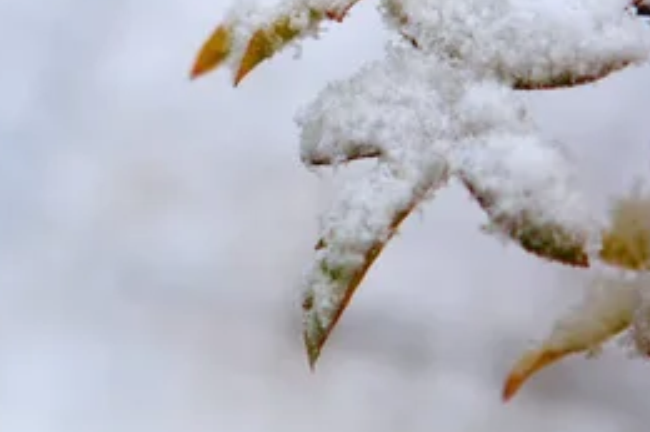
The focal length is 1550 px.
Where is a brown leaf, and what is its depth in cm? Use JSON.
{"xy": [578, 333], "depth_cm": 19.6}
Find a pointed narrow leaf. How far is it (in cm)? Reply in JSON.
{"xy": [356, 248], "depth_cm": 17.9}
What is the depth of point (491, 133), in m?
0.180
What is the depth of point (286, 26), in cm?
18.9
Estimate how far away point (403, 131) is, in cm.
18.5
